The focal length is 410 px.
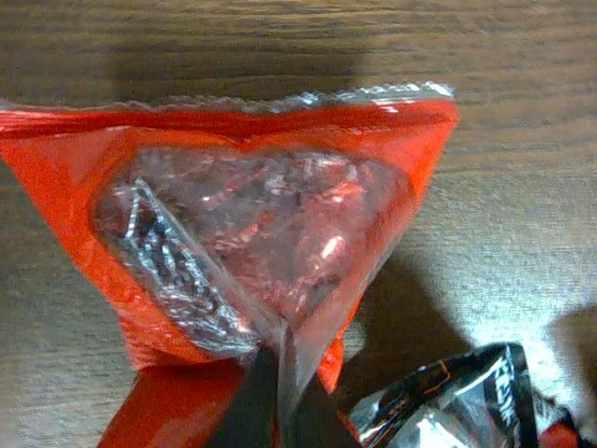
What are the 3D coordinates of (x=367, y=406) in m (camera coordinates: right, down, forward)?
(0.022, 0.059, 0.131)

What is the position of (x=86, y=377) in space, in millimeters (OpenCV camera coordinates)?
(-72, 52, 134)

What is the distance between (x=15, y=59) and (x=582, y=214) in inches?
7.56

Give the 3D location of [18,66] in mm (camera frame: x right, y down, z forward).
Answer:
(-84, -47, 117)

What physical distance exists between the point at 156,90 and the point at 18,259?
0.070 metres

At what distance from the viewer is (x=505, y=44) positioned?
0.132m

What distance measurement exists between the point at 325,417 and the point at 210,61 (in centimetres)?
10.5

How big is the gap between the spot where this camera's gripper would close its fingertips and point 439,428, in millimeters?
57

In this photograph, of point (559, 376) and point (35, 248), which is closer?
point (35, 248)

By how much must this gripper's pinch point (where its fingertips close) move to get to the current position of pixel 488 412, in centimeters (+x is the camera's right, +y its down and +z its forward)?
(6.1, 2.2, 2.6)

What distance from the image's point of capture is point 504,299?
5.74 inches

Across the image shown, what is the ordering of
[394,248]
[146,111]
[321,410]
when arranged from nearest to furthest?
[321,410]
[146,111]
[394,248]

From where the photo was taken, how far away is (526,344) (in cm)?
15.0

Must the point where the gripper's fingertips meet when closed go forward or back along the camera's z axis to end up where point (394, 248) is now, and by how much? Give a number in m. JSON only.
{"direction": "forward", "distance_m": 0.044}

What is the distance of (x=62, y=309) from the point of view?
0.426ft

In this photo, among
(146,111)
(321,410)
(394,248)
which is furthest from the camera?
(394,248)

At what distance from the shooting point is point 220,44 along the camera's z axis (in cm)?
12.2

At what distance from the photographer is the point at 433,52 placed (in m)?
0.130

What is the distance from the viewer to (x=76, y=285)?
5.09 inches

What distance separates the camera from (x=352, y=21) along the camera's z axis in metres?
0.126

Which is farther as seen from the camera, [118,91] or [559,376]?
[559,376]

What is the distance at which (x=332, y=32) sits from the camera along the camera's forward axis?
0.126m

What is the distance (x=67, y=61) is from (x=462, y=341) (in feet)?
0.525

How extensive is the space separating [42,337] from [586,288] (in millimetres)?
191

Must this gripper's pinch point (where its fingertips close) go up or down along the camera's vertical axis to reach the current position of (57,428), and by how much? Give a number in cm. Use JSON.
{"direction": "down", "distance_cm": 3.7}

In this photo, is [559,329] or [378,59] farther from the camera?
[559,329]
